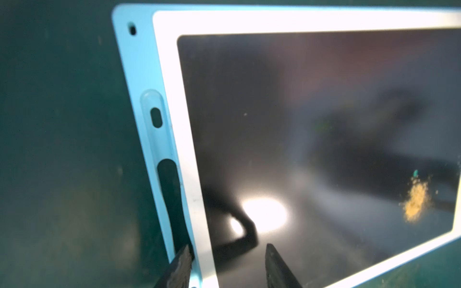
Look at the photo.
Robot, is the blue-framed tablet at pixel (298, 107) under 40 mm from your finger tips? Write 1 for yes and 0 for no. 0
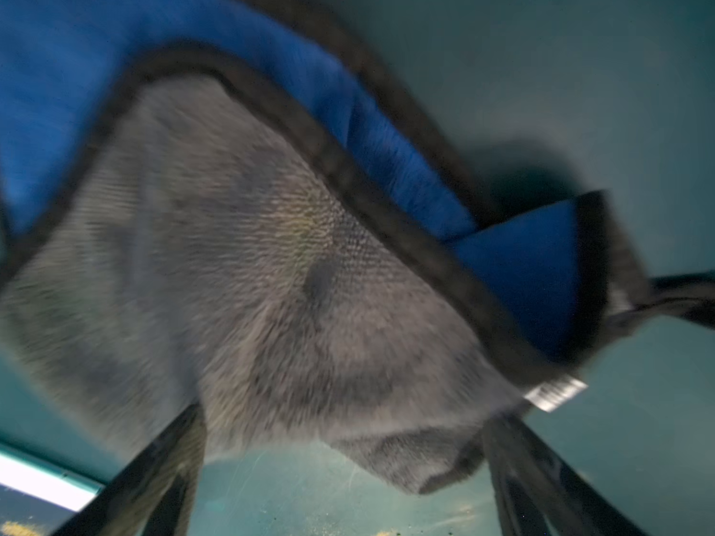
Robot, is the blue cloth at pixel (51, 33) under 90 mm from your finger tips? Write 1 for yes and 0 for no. 0
